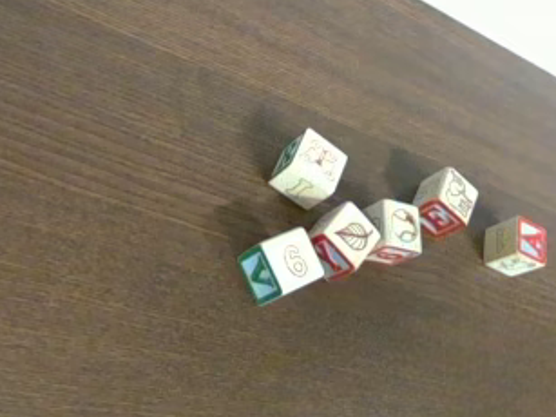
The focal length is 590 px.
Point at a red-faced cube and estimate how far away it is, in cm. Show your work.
Position in the image: (446, 194)
Edges: (422, 182), (466, 225)
Apparent size = √((466 - 422)² + (225 - 182)²) = 62 px
Real size ≈ 4.4 cm
Depth = focal length · real size / apparent size = 590 · 4.4 / 62 = 41.9 cm
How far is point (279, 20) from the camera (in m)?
0.398
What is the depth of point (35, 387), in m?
0.267
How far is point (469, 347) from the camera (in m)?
0.406
